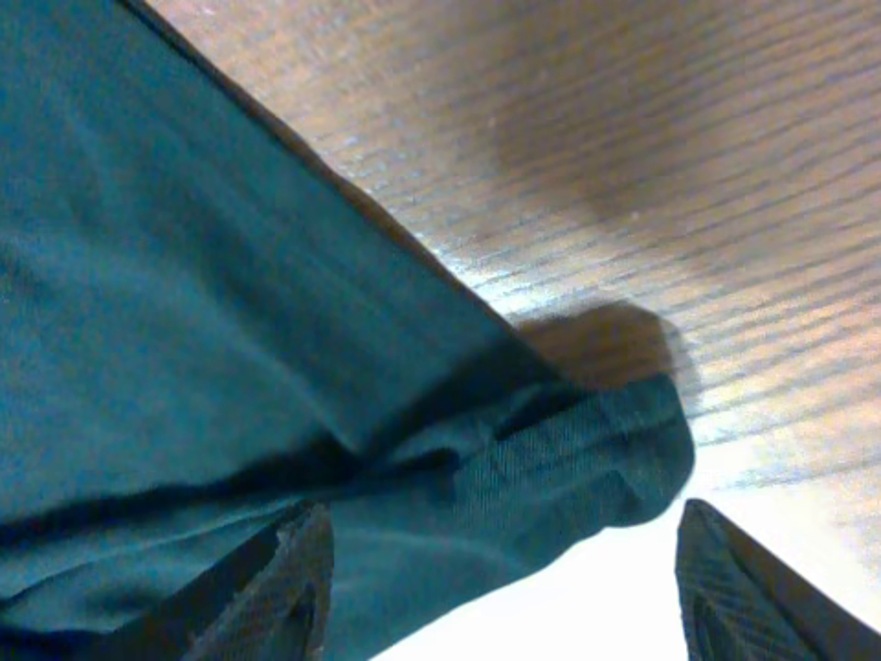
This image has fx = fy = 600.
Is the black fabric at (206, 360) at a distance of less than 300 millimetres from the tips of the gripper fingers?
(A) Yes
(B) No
A
